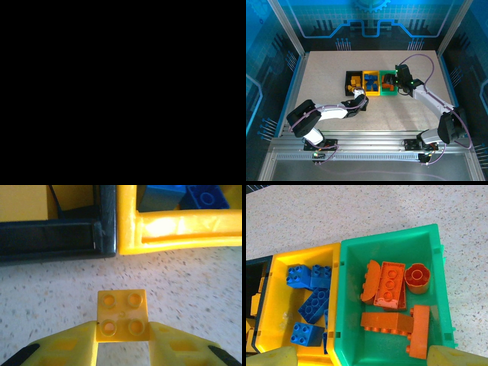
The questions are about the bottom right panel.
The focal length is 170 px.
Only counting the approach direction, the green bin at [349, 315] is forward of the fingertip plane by 11.0 centimetres.
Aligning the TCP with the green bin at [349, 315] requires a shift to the left.
